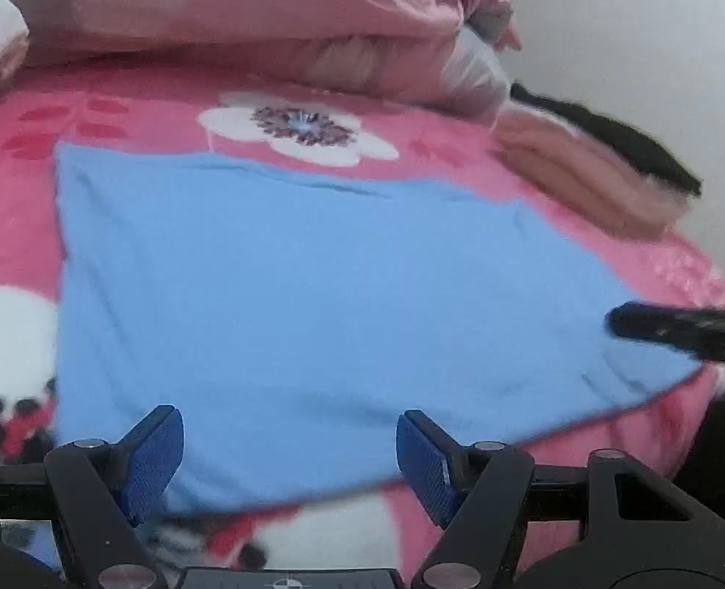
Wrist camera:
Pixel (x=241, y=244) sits 30.3 centimetres from the camera.
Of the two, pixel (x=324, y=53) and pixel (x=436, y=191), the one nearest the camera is pixel (x=436, y=191).
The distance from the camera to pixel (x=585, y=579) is 6.0 centimetres.
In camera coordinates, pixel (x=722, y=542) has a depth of 6.3 centimetres.
